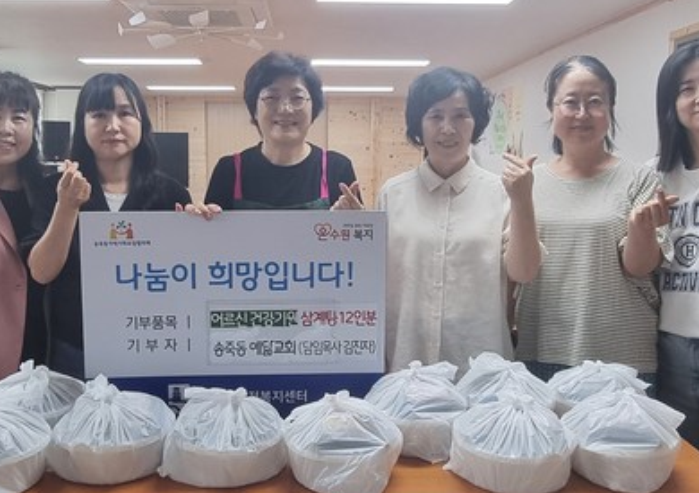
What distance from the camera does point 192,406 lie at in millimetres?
1210

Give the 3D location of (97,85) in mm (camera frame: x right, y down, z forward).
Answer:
(-689, -441, 1623)

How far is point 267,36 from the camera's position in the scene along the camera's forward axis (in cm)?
510

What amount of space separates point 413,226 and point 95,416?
0.90 metres

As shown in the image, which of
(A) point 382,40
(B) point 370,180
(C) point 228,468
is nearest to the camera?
(C) point 228,468

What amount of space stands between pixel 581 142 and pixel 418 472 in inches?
38.9

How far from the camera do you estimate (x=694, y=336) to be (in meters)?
1.61

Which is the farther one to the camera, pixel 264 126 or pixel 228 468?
pixel 264 126

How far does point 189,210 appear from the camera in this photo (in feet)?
4.55

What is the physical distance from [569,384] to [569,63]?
0.86 metres

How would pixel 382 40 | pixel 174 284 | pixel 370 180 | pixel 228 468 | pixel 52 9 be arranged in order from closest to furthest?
pixel 228 468
pixel 174 284
pixel 52 9
pixel 382 40
pixel 370 180

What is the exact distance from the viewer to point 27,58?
6.41 meters

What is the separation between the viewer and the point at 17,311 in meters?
1.60

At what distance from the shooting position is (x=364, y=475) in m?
1.10

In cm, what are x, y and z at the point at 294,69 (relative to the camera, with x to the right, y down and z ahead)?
(-16, -52, 174)

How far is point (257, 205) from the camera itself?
175 cm

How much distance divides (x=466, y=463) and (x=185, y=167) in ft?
21.1

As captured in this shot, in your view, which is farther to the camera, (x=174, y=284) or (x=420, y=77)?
(x=420, y=77)

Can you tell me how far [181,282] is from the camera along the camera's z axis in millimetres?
1374

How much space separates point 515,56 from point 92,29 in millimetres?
4128

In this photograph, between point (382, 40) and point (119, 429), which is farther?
point (382, 40)

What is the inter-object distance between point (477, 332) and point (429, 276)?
0.63ft

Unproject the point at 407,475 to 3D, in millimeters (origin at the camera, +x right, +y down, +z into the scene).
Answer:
(111, 443, 1196)
